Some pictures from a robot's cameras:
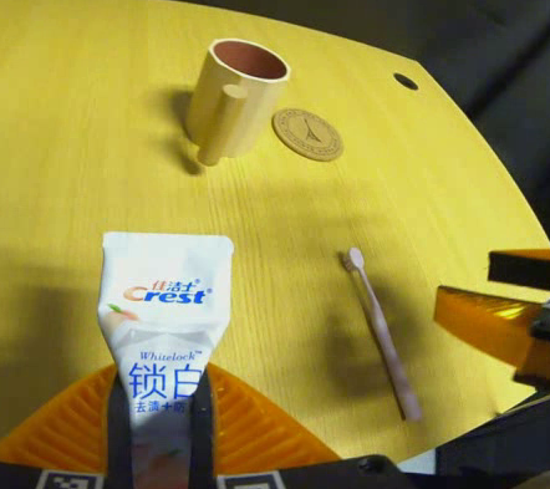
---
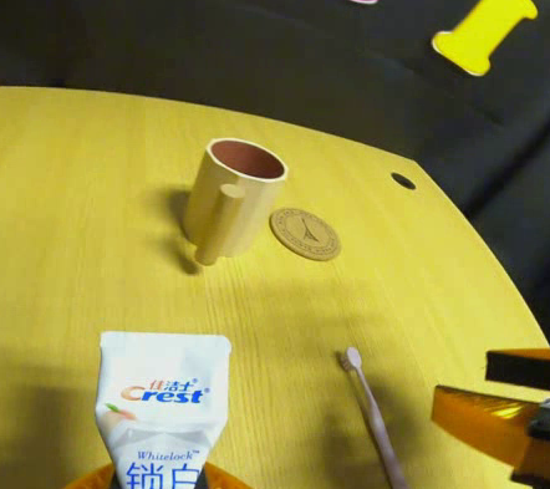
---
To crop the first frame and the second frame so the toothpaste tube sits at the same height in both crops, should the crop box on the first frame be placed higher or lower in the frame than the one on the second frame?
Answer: Higher
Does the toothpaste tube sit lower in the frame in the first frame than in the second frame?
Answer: No
